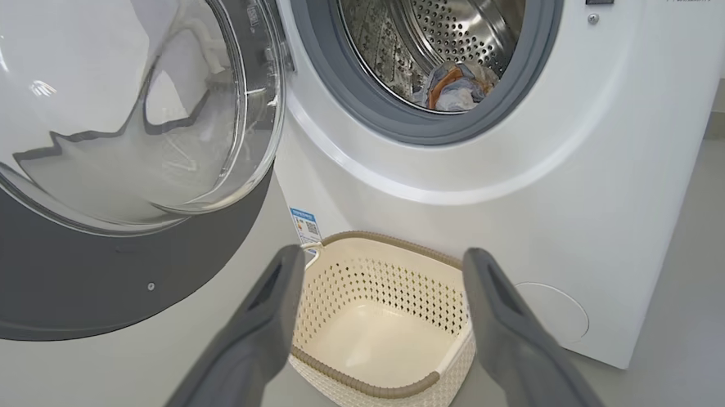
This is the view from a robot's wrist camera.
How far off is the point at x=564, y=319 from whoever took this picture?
48.3 cm
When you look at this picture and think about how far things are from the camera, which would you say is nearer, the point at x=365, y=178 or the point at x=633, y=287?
the point at x=633, y=287
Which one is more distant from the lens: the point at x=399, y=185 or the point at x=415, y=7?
the point at x=415, y=7
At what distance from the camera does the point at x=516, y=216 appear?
44.6 cm
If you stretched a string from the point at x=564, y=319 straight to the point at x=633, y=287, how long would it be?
10.2 cm
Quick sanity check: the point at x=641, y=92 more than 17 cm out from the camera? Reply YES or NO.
YES
